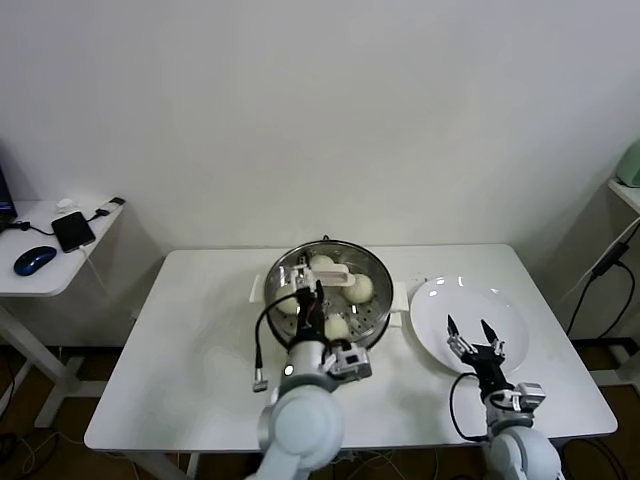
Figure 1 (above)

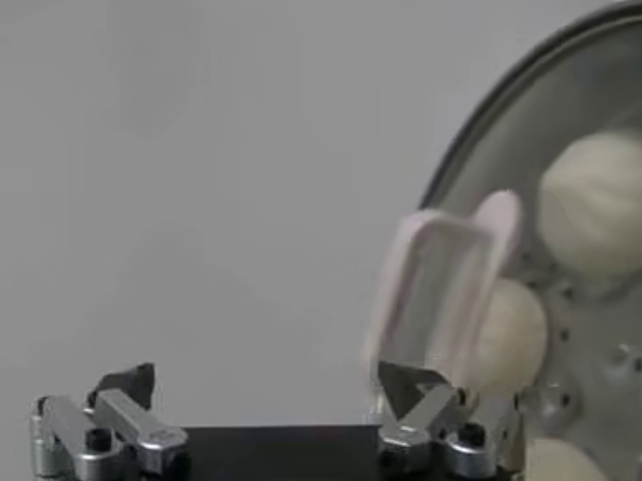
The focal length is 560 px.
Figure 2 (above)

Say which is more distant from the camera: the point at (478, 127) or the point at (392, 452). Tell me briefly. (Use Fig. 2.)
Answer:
That would be the point at (478, 127).
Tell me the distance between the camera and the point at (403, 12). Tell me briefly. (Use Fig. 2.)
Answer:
It's roughly 0.592 m from the lens.
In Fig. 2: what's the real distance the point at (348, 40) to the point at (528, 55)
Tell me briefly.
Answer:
It comes to 0.294 m.
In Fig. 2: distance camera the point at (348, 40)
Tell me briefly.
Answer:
It's roughly 0.584 m from the lens.
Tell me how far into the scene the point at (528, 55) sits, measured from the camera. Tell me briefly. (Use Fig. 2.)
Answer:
0.323 m or so.
